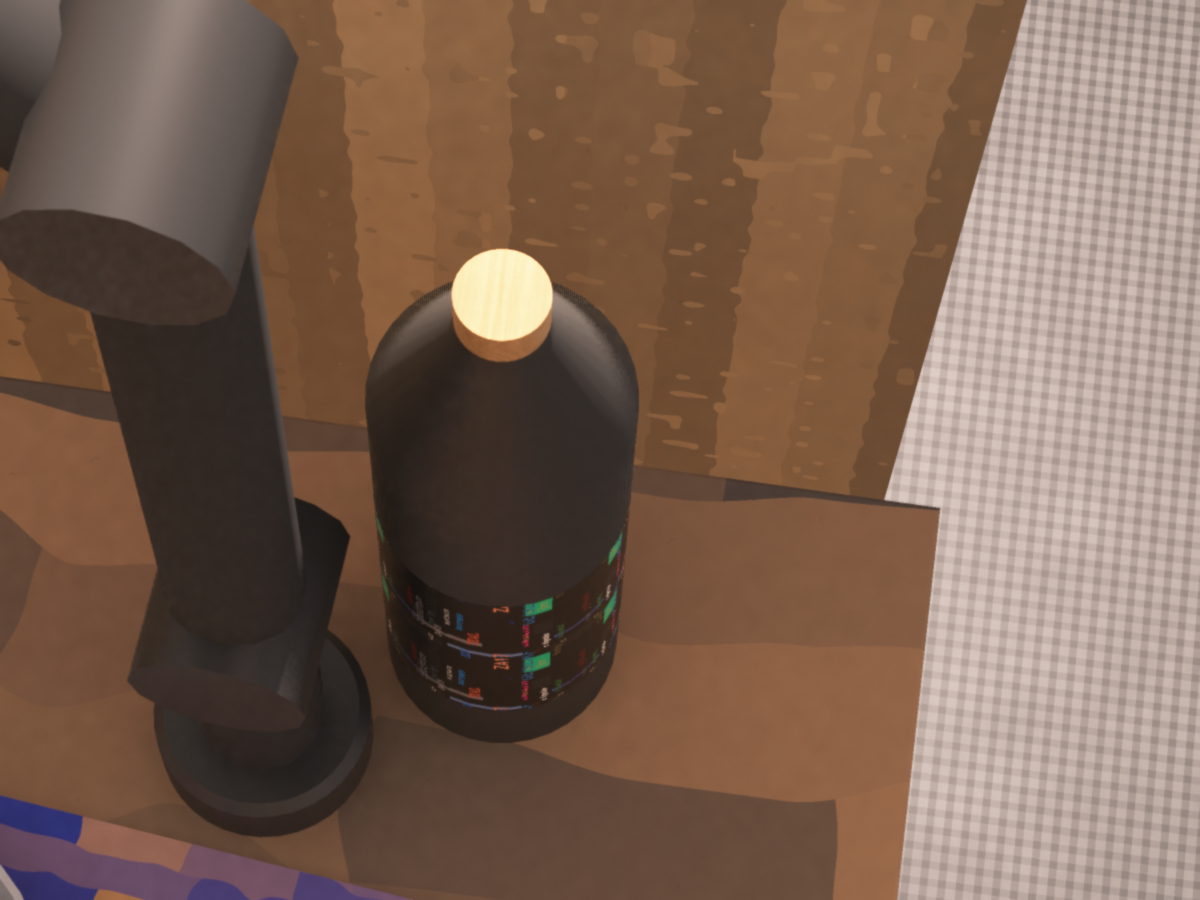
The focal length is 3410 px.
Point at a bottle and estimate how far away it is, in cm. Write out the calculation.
Position in the image: (502, 497)
Opposite edges: (373, 496), (630, 496)
Apparent span = 630 - 373 = 257 px
Physical span: about 8.5 cm
Depth = focal length * physical span / apparent span = 3410 * 8.5 / 257 = 112.8 cm
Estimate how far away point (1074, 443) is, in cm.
235.6
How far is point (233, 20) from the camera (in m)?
0.824
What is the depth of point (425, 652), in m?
1.220
